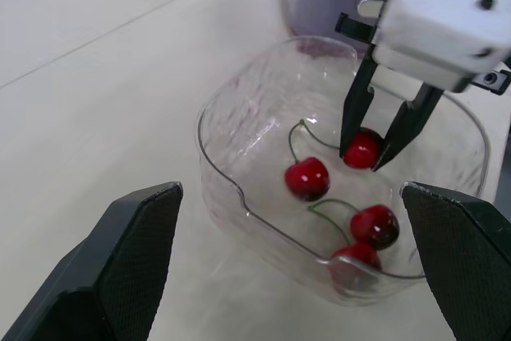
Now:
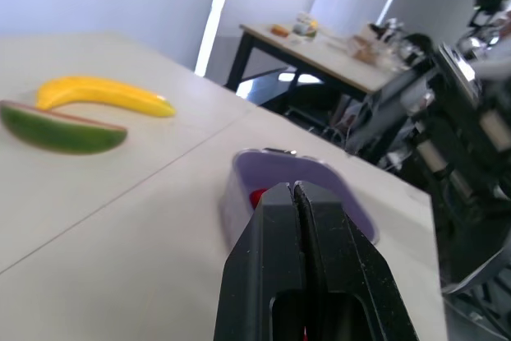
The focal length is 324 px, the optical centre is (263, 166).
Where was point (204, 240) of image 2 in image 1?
[266, 20]
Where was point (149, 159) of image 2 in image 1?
out of view
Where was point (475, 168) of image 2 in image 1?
out of view
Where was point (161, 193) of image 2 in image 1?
out of view
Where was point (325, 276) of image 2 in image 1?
on the gripper
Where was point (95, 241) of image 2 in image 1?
[174, 17]
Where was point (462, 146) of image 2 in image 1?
out of view
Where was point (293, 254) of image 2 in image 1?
on the gripper
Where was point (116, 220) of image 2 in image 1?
[189, 5]
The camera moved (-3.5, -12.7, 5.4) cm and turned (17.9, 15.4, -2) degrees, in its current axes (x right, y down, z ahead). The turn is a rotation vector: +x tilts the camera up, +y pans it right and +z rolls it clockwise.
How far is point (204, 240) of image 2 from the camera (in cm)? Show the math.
Match in image 1: (266, 20)
Lens distortion: small
Corrected for the turn = (266, 20) rotated by (-17.9, -15.4, 2) degrees = (183, 126)
Shift in y = 126 - 240 = -114 px
Pixels from centre = 126 - 166 = -40 px
Depth = (focal length * move down - pixels from centre * move ahead) / shift = (324 * (-12.7) - (-40) * 5.4) / (-114) = (-4114.8 - (-216)) / (-114) = -3898.8 / (-114) = 34.2 cm
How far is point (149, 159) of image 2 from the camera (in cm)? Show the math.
Match in image 1: out of view, so can't triangulate
Depth by eye: about 41.6 cm
